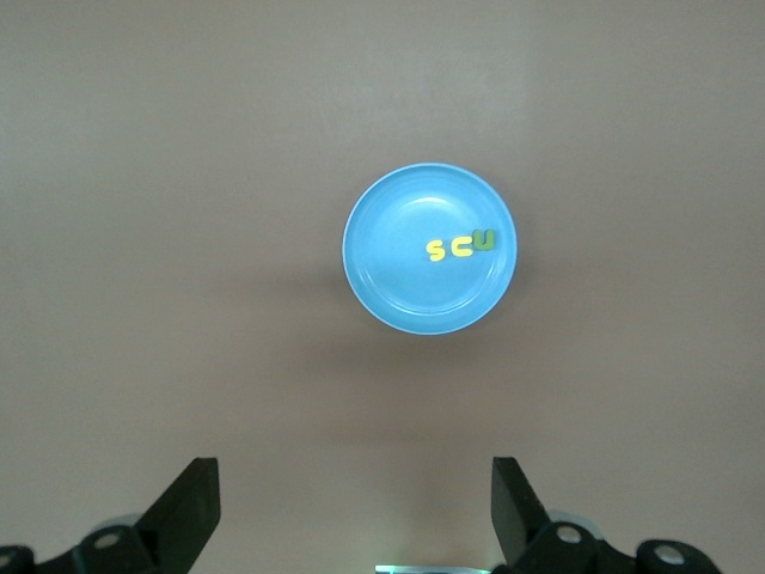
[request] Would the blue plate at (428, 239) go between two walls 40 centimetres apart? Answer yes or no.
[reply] Yes
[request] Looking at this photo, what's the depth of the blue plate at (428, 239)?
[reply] 21.4 inches
